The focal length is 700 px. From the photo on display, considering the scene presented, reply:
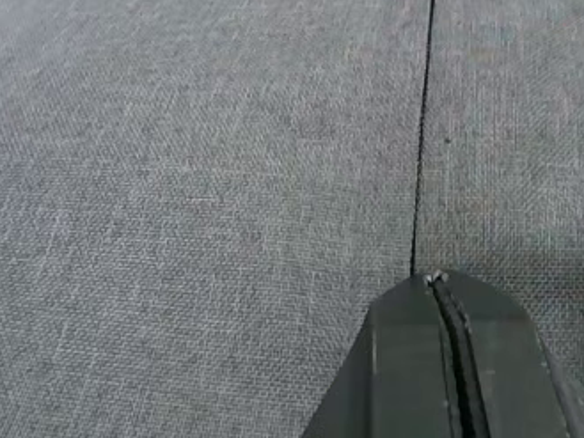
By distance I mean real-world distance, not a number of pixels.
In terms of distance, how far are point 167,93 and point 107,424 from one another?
0.216 ft

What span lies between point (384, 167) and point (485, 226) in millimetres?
20

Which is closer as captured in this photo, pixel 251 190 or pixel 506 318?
pixel 506 318

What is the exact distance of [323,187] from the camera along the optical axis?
11.2 centimetres

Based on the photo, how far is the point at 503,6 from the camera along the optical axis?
0.139 m

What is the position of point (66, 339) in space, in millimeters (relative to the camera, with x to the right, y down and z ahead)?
(-33, 18, 105)

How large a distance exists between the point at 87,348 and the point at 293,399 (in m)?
0.033

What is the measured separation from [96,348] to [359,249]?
41 mm

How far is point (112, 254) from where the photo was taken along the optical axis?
0.372 ft

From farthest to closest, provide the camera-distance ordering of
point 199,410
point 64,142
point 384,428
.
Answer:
1. point 64,142
2. point 199,410
3. point 384,428

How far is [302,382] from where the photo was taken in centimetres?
9.1

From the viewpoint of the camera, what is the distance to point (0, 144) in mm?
135

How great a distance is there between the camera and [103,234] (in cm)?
11.6

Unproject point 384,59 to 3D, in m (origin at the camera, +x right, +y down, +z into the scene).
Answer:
(0.018, -0.030, 0.132)

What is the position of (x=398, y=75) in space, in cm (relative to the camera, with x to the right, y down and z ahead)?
(2.0, -2.6, 12.7)

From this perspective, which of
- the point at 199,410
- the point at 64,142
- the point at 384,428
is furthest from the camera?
the point at 64,142

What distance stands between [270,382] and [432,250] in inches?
1.17

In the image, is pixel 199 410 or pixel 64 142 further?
pixel 64 142

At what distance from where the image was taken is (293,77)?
13.2 centimetres

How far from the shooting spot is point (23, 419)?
98mm

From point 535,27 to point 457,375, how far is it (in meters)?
0.088

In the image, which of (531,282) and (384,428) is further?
(531,282)

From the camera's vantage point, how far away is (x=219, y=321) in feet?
0.332
